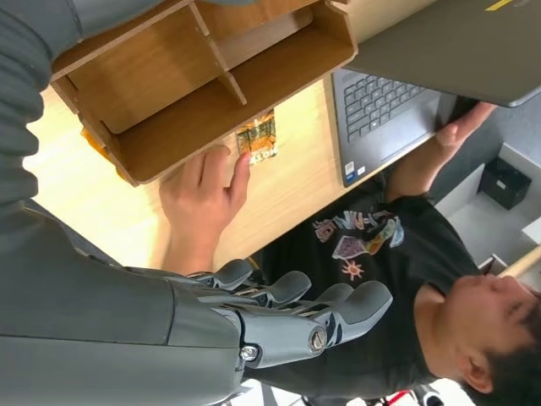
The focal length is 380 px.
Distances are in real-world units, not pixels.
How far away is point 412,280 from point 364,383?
18.9 centimetres

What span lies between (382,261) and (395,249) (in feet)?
0.122

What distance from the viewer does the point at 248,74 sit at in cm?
33.4

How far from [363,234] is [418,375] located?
0.828ft

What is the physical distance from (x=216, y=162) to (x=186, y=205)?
60mm

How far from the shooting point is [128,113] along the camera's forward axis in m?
0.325

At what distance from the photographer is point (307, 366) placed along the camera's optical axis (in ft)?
1.915

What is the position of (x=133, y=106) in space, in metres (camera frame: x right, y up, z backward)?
(-0.116, 0.082, -0.323)

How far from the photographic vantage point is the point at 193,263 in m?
0.474

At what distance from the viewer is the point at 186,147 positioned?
0.299m

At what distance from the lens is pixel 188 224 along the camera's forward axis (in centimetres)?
45.0

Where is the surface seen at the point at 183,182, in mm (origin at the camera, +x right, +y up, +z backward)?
(-98, 23, -430)

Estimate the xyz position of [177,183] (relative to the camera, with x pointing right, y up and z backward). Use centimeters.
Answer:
(-10.6, 2.3, -43.5)

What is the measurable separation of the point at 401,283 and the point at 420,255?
0.075m

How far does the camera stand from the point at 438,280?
65.2 cm

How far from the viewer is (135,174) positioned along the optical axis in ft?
0.975

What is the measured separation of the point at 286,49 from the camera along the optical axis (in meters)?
0.340
